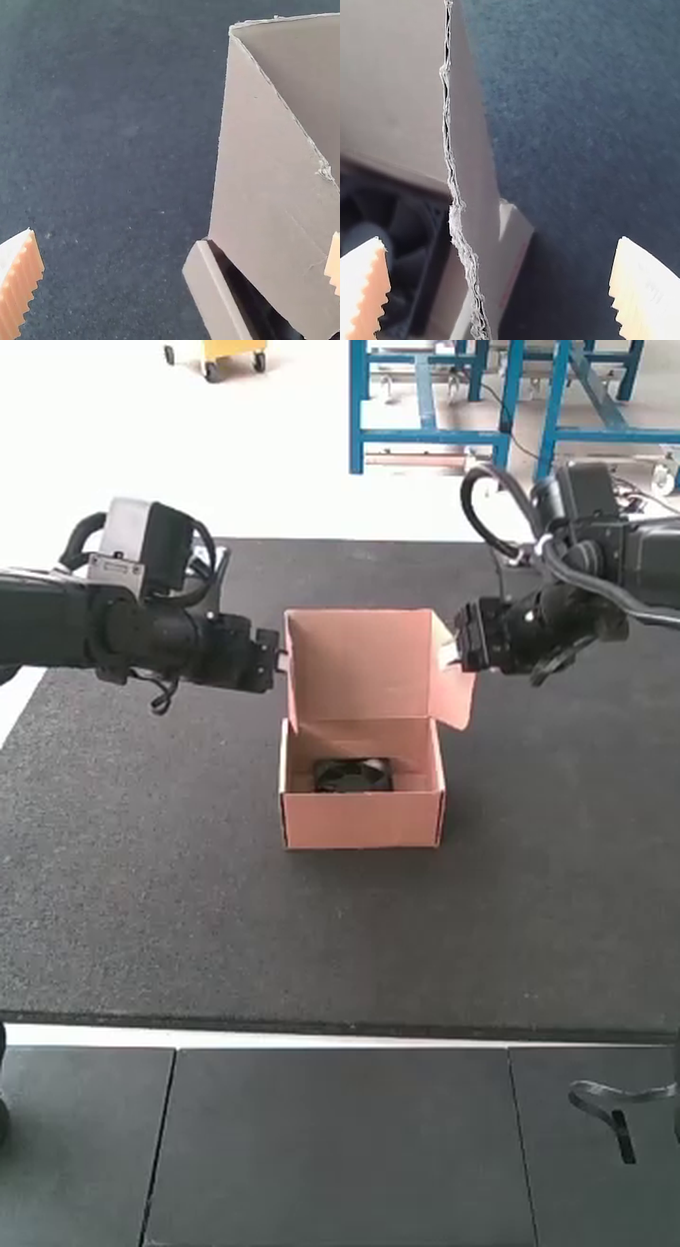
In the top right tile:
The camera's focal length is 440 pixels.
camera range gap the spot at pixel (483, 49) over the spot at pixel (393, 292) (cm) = 7.1
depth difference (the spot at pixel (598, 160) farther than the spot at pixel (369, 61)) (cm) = 13.1
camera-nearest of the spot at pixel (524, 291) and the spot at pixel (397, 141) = spot at pixel (397, 141)
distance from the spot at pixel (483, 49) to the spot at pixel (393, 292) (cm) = 19.5
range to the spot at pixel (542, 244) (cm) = 28.7
